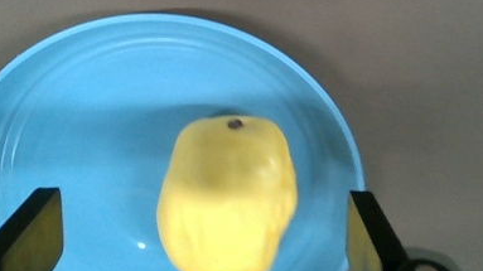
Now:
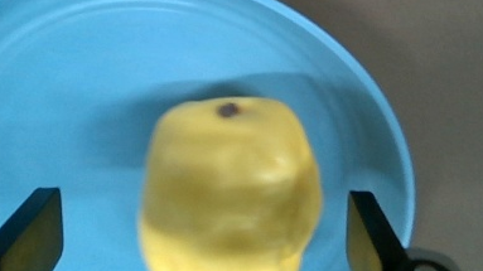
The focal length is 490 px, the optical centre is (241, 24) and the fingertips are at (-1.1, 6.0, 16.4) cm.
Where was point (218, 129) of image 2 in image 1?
[228, 137]
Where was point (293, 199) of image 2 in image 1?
[279, 189]
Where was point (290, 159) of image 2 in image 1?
[278, 160]
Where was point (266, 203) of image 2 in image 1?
[260, 191]
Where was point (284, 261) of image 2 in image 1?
[269, 237]
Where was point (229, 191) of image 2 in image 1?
[233, 182]
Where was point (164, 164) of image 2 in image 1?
[186, 161]
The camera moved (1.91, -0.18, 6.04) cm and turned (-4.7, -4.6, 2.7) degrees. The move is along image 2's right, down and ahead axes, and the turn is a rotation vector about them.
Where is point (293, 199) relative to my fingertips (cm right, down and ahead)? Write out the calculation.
Same point in image 1: (279, 189)
Lens distortion: small
Without the rotation = (279, 189) rotated by (4.7, 4.6, -2.7) degrees = (324, 144)
Parallax in y = 144 - 199 = -55 px
Pixels from centre = 144 - 24 = 120 px
Depth = (focal length * move down - pixels from centre * move ahead) / parallax = (490 * (-0.18) - 120 * 6.04) / (-55) = (-88.2 - 724.8) / (-55) = -813 / (-55) = 14.8 cm
Right of the camera = (x - centre x) * depth / focal length = (293 - 241) * 14.8 / 490 = 1.6 cm
Down from the camera = (y - centre y) * depth / focal length = (199 - 24) * 14.8 / 490 = 5.3 cm
Offset = (right, down, depth) - fingertips = (1.6, 5.3, 14.8) - (-1.1, 6.0, 16.4) = (2.7, -0.7, -1.6) cm
Is that point where the fingertips would close? maybe
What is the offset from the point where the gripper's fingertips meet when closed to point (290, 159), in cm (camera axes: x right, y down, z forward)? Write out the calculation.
Same point in image 1: (278, 160)
Lens distortion: small
Without the rotation = (278, 160) rotated by (4.7, 4.6, -2.7) degrees = (322, 116)
Parallax in y = 116 - 159 = -43 px
Pixels from centre = 116 - 24 = 92 px
Depth = (focal length * move down - pixels from centre * move ahead) / parallax = (490 * (-0.18) - 92 * 6.04) / (-43) = (-88.2 - 555.68) / (-43) = -643.88 / (-43) = 15.0 cm
Right of the camera = (x - centre x) * depth / focal length = (290 - 241) * 15.0 / 490 = 1.5 cm
Down from the camera = (y - centre y) * depth / focal length = (159 - 24) * 15.0 / 490 = 4.1 cm
Offset = (right, down, depth) - fingertips = (1.5, 4.1, 15.0) - (-1.1, 6.0, 16.4) = (2.6, -1.9, -1.4) cm
Is that point where the fingertips would close? no
